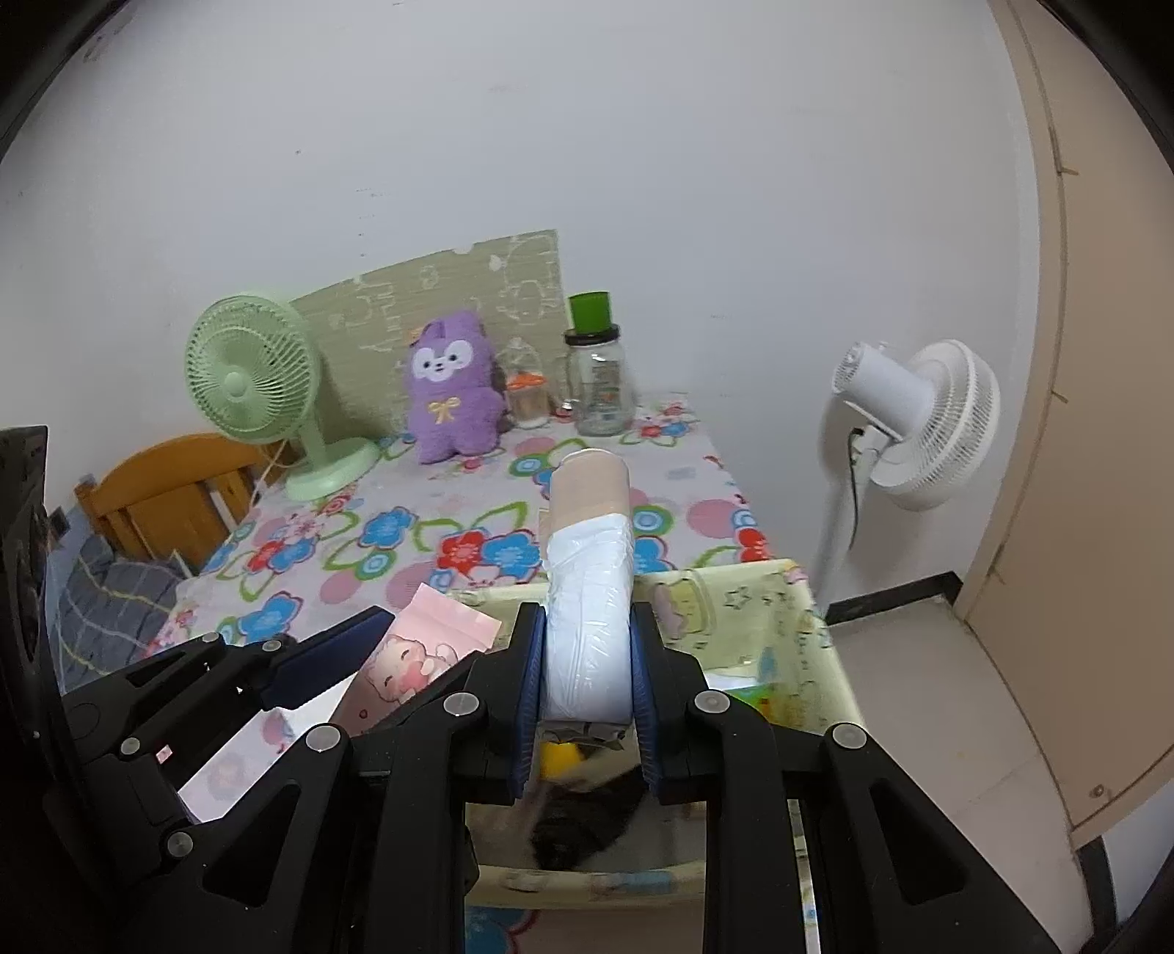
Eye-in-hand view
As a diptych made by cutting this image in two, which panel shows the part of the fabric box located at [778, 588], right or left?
Right.
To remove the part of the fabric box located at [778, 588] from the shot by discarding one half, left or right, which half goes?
Right.
